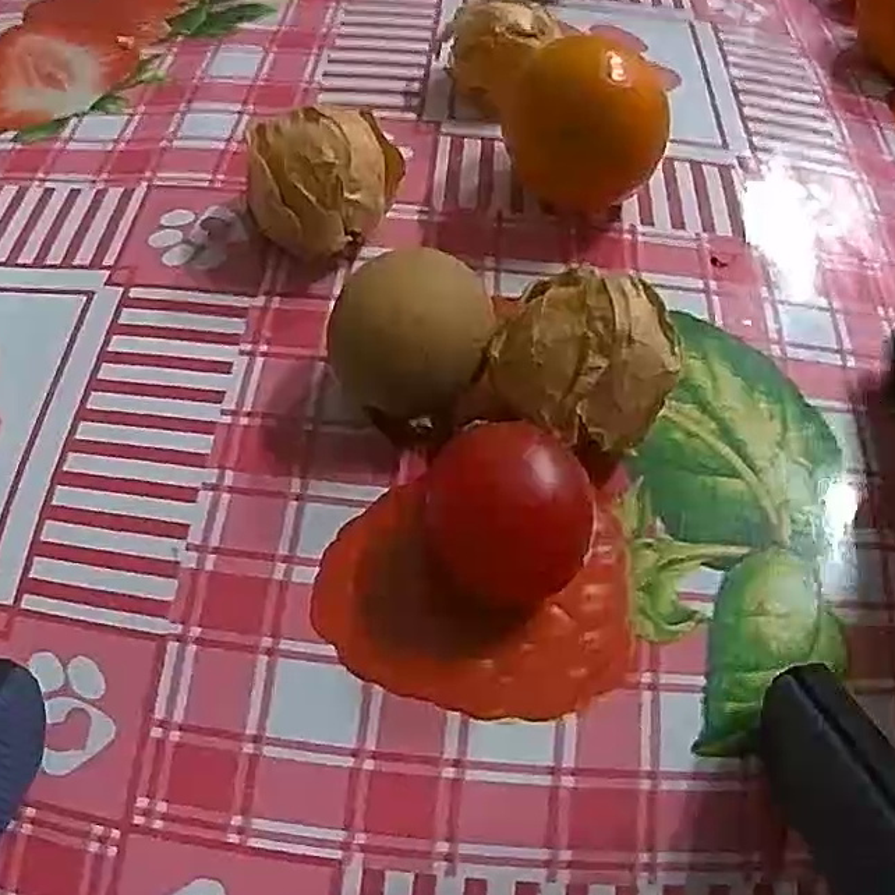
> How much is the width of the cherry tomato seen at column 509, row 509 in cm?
2.3
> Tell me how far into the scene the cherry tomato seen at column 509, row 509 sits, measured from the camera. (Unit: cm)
11.3
